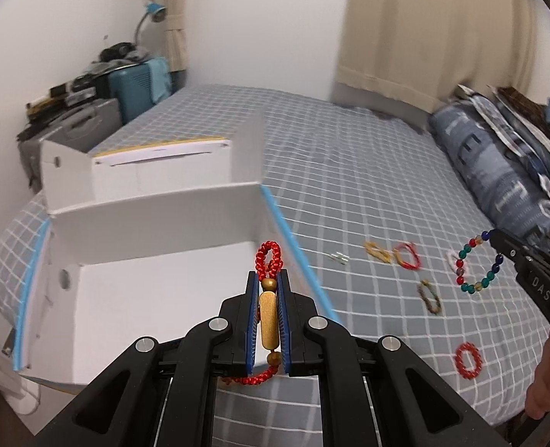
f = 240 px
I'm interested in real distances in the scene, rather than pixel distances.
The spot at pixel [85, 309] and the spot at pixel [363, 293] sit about 43.9 cm from each other.
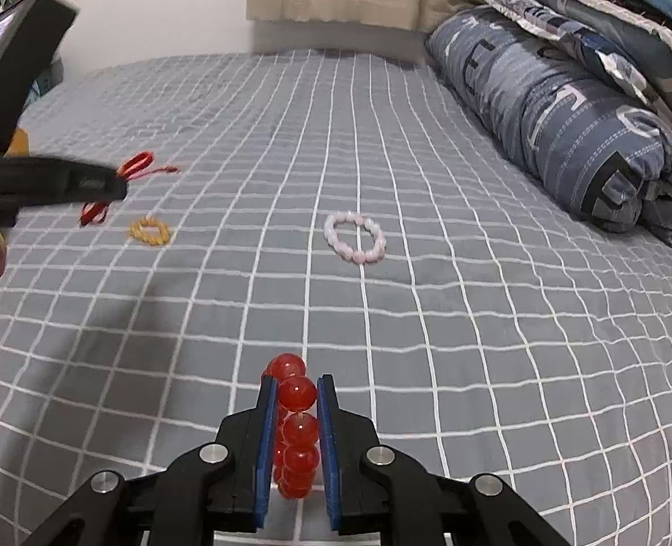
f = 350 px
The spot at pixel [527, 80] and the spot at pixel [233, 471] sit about 73.2 cm from each other.
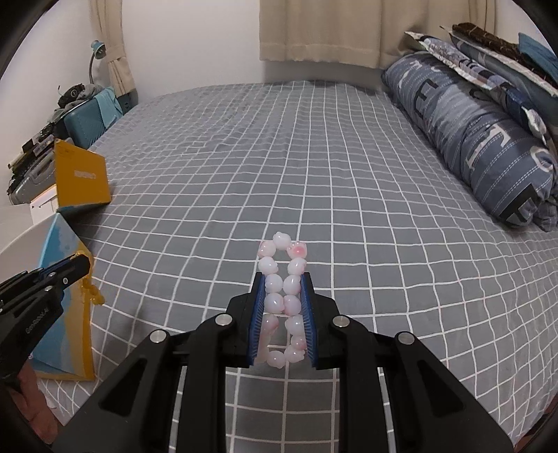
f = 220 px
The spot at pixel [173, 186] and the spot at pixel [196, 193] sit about 7.1 cm from each other.
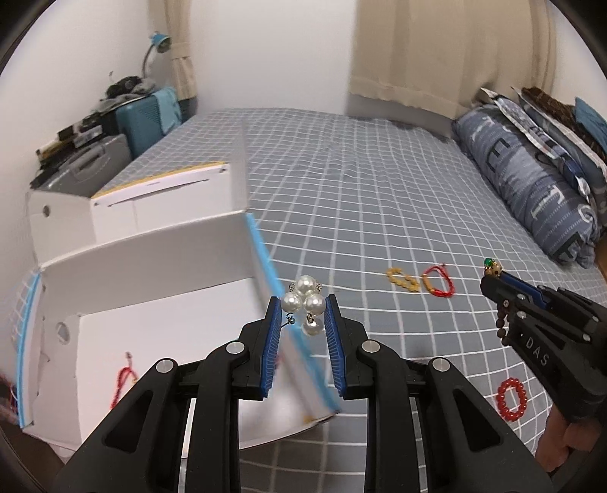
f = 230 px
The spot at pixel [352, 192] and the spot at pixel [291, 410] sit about 50.4 cm from each other.
